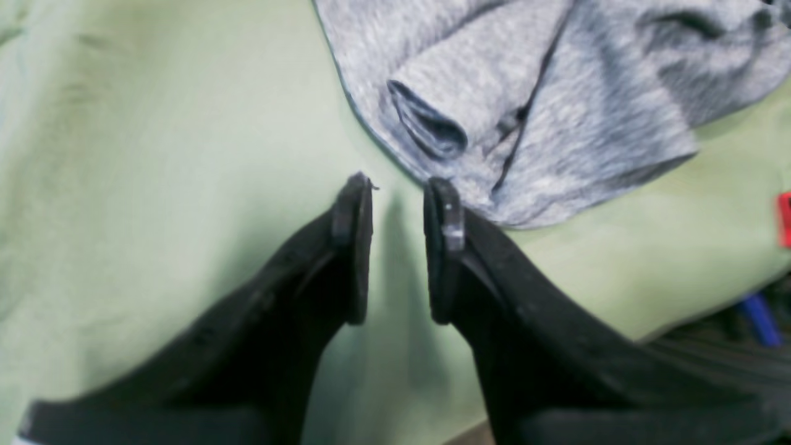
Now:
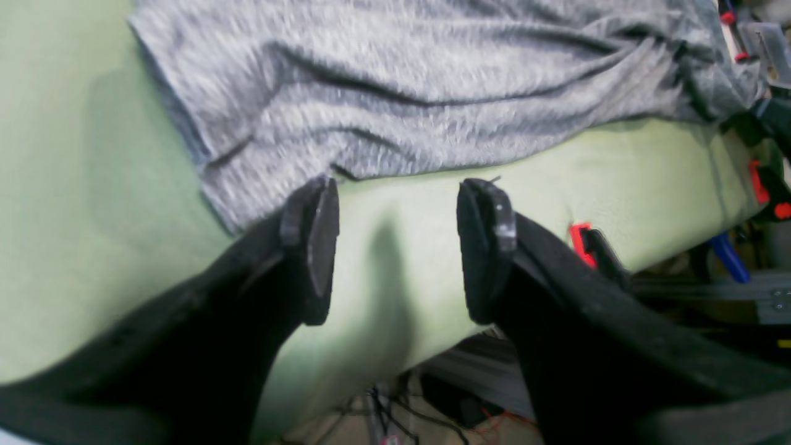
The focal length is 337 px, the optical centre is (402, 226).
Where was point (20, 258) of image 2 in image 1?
hidden
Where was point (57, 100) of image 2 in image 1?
[298, 166]
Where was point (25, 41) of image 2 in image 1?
[267, 120]
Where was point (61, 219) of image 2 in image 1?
hidden
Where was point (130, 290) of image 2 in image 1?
[373, 316]
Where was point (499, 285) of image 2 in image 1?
on the gripper
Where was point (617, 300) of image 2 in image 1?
on the gripper
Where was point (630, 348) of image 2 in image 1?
on the gripper
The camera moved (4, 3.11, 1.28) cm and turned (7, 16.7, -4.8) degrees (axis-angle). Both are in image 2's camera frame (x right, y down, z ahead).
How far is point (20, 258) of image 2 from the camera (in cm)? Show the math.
Same point in image 1: hidden, so can't triangulate
Estimated depth ≈ 11.0 cm
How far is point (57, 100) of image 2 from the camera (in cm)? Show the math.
Same point in image 1: (298, 166)
Lens distortion: too large to triangulate
Estimated depth ≈ 12.0 cm
